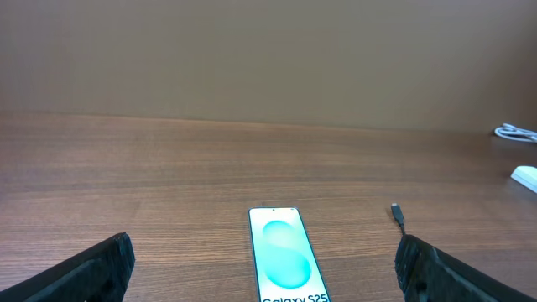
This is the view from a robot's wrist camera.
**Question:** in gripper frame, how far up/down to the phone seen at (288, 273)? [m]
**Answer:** 0.17 metres down.

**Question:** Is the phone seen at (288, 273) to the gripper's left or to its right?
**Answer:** Right.

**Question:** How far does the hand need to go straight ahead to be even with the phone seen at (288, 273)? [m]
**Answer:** 0.13 metres.

